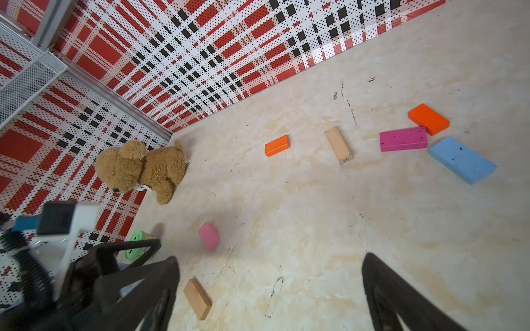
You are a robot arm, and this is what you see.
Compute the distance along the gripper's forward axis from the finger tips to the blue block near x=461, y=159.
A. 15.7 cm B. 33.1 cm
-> A. 15.7 cm
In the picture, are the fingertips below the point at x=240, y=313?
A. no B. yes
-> A. no
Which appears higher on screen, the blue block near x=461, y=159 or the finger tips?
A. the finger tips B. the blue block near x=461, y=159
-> B. the blue block near x=461, y=159
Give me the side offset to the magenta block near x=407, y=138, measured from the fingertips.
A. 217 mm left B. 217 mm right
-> B. 217 mm right
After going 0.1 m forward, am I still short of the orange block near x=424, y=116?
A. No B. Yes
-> B. Yes
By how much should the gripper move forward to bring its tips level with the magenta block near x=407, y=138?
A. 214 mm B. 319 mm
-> A. 214 mm
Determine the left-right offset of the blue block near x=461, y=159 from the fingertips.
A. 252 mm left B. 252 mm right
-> B. 252 mm right
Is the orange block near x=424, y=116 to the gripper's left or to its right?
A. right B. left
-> A. right
